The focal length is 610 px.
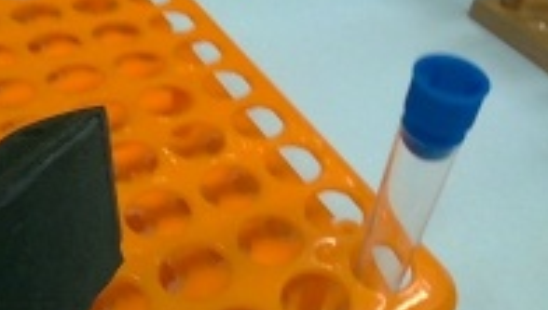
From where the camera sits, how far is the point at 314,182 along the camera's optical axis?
19.3 centimetres

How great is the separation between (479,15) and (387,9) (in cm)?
6.2

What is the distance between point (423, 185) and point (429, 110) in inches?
0.91

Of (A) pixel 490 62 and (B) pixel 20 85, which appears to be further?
(A) pixel 490 62

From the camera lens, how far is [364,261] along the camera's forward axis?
0.16m

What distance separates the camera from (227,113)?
8.30 inches

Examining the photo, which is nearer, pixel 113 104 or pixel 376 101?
pixel 113 104

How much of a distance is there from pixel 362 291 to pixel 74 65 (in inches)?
5.07

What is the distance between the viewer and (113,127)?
207 mm

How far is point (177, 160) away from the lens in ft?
0.63

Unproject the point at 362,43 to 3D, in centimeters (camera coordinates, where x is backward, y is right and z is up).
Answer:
(-34.7, 5.2, 6.5)

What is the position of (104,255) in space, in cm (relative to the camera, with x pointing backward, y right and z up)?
(-8.8, -2.3, -1.4)

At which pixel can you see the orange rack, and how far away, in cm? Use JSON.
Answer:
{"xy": [43, 54], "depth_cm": 22.9}

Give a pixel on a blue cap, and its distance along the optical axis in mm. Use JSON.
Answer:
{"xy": [426, 152], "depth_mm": 133}

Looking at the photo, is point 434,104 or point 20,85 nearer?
point 434,104

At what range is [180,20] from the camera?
267mm

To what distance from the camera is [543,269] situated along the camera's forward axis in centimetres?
23.7

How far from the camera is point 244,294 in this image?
0.16m
